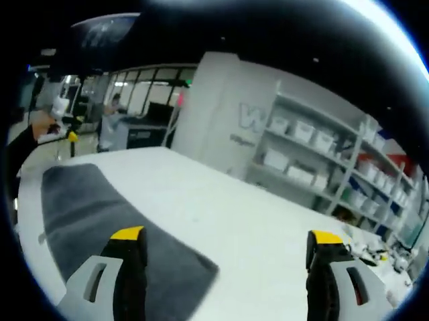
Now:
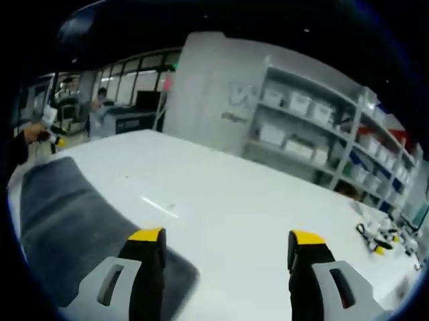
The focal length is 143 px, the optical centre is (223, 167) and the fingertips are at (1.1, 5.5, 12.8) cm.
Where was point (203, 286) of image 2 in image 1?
[221, 279]
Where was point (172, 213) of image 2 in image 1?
[194, 225]
